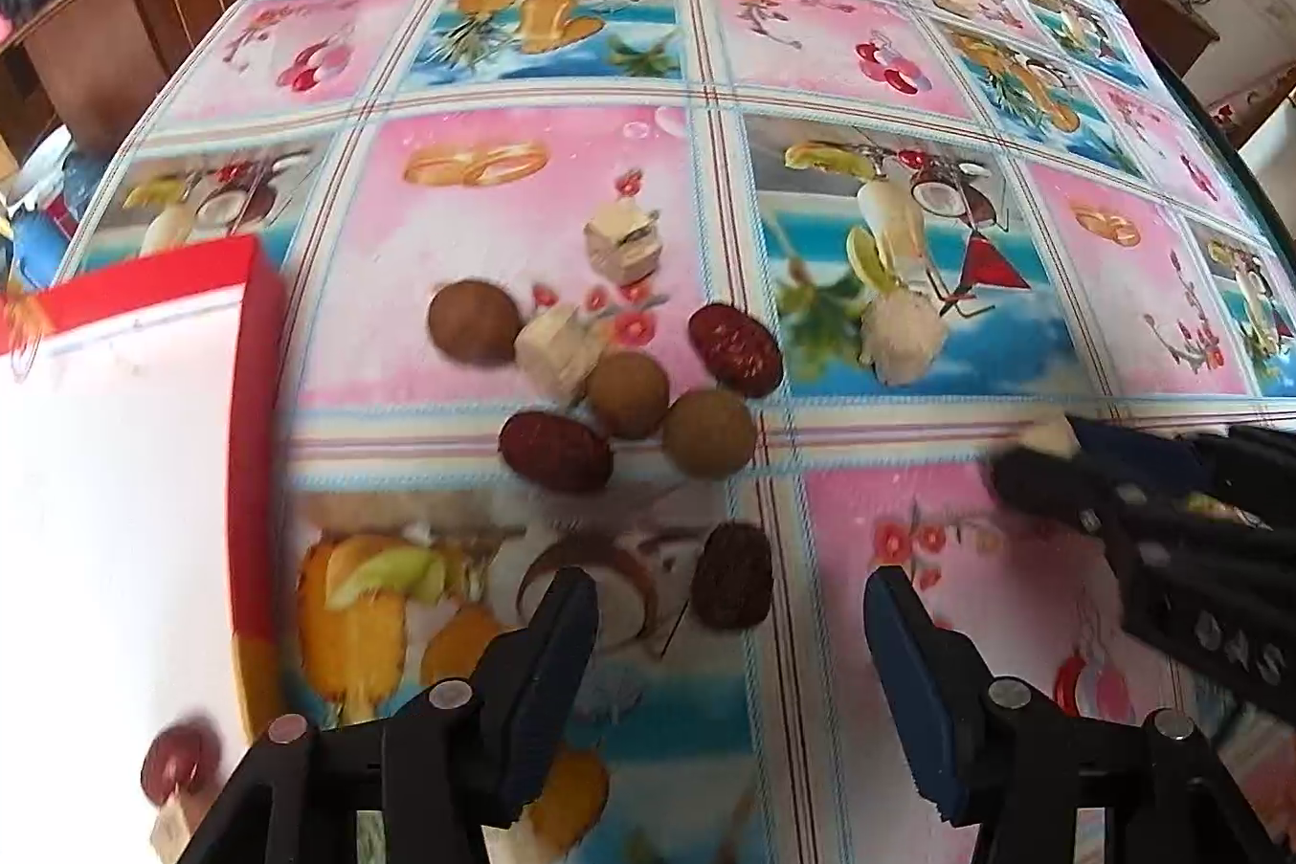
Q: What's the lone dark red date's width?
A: About 19 millimeters
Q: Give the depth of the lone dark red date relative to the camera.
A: About 129 millimeters
